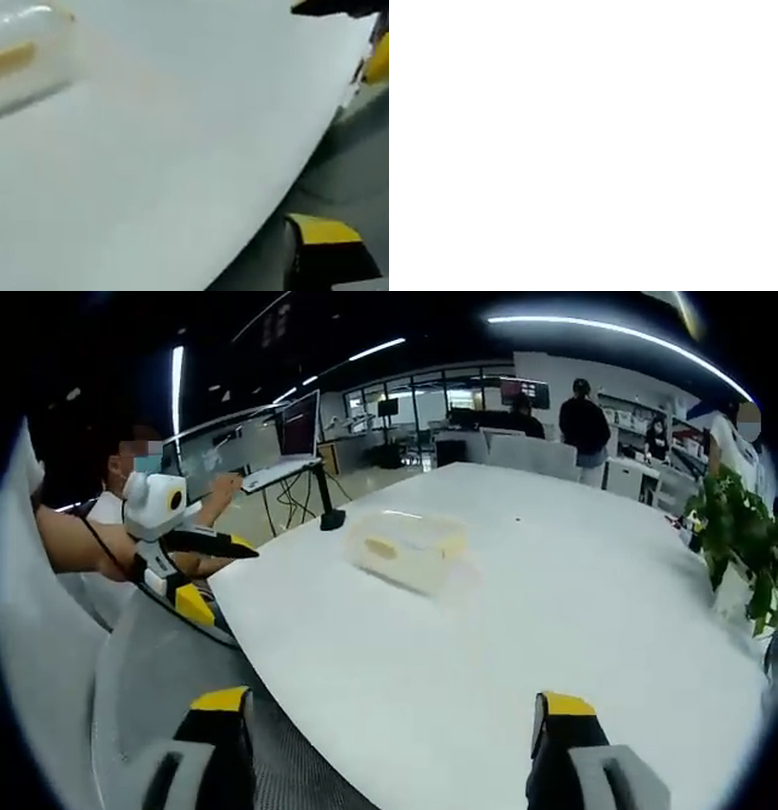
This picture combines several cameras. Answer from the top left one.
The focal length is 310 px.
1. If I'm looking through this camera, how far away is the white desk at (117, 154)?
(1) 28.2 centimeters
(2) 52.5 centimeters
1
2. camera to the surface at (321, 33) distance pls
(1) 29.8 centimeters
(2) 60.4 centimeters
2
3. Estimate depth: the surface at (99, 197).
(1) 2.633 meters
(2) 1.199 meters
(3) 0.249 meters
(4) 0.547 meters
3
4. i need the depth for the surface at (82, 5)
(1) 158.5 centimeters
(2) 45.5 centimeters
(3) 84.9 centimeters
2
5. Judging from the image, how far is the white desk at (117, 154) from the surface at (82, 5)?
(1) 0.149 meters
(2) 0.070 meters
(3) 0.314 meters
3
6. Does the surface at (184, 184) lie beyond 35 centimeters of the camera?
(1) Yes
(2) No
2
